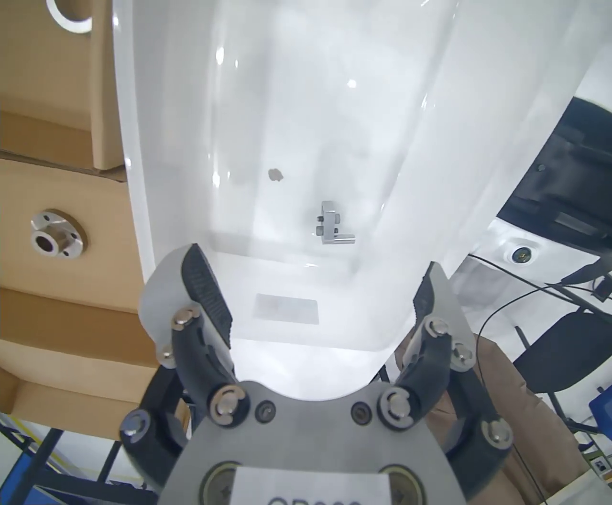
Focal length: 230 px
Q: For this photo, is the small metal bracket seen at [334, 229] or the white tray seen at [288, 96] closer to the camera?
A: the white tray
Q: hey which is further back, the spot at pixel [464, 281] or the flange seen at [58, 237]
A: the spot at pixel [464, 281]
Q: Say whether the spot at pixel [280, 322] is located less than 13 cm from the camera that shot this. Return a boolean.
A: false
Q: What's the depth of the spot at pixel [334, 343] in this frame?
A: about 21.1 cm
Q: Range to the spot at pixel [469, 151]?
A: about 20.3 cm
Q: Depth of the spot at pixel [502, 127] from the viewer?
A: about 19.1 cm
